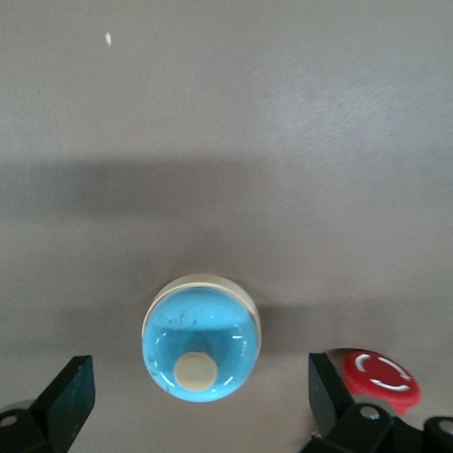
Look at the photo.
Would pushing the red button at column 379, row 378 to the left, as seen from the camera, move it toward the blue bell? Yes
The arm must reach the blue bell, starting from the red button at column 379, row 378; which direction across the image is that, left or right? Left
